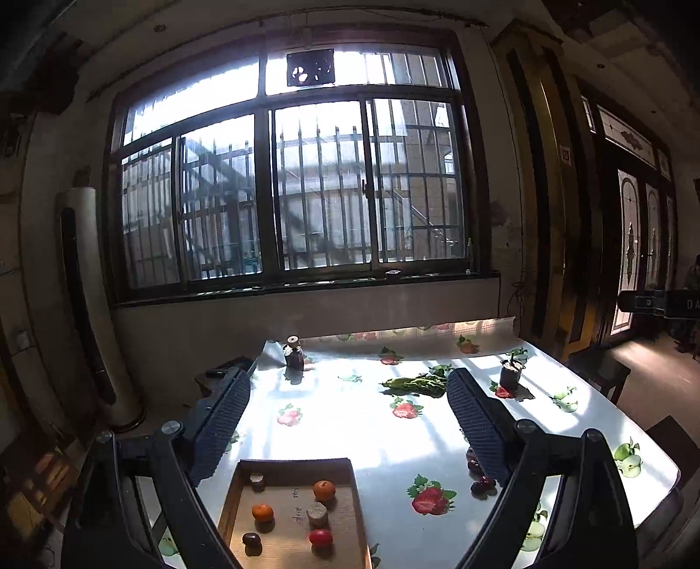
- Camera distance of point 151,189 (m)? Use a full sentence.
- From the viewpoint of this photo, point 151,189 is 1.41 meters away.
- How far is point 365,469 from me, looking through this camera (m)? Use a full sentence.
- The camera sees point 365,469 at a depth of 0.41 meters.
- Estimate depth: point 285,226. In m, please. Use a full sentence.
- Point 285,226 is at a depth of 1.55 meters.
- What depth does the camera see point 219,110 at (m)? Use a full sentence.
- From the look of it, point 219,110 is 1.31 meters from the camera.
- At what distance from the camera does point 548,276 appear (m)? Use a full sentence.
- The scene depth at point 548,276 is 1.28 meters.
- camera to point 414,75 distance pls
In m, please. Use a full sentence.
- The camera's distance to point 414,75 comes out to 1.32 meters.
- Please compute the straight-line distance between point 285,226 and point 219,110. In m, please. Tell me briefly.
- Straight-line distance, point 285,226 to point 219,110: 0.95 meters.
- dist point 548,276 to point 151,189 (m)? Use a full sentence.
- Measured in 3D, the distance from point 548,276 to point 151,189 is 2.66 meters.
